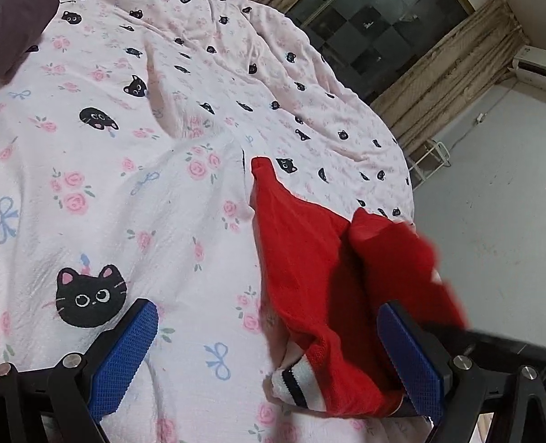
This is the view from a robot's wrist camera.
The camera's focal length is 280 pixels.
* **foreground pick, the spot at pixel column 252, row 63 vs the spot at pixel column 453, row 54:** The spot at pixel column 252, row 63
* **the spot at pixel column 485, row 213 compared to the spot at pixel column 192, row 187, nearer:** The spot at pixel column 192, row 187
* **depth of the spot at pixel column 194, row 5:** 53.7cm
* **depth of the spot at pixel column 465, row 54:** 153.4cm
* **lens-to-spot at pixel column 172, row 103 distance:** 21.7cm
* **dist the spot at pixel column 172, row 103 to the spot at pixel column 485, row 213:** 187.4cm
